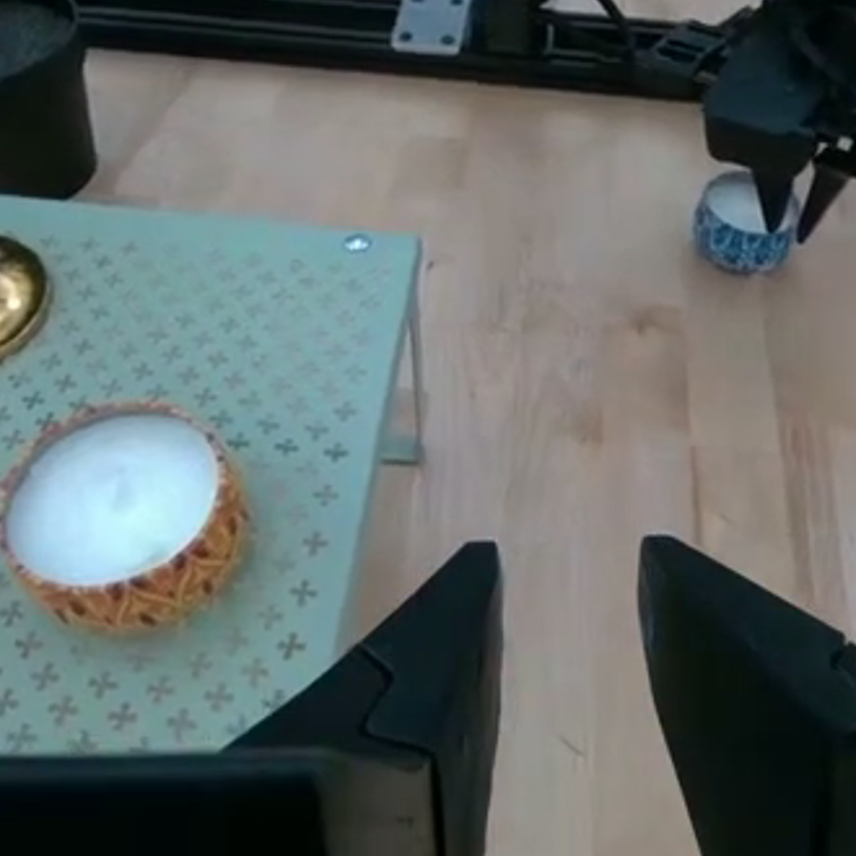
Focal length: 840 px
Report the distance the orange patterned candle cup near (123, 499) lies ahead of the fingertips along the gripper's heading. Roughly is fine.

Roughly 10cm ahead of the tips.

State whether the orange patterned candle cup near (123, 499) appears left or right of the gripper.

The answer is left.

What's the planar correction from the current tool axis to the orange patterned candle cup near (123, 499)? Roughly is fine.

You'd move 11cm left and 4cm down.

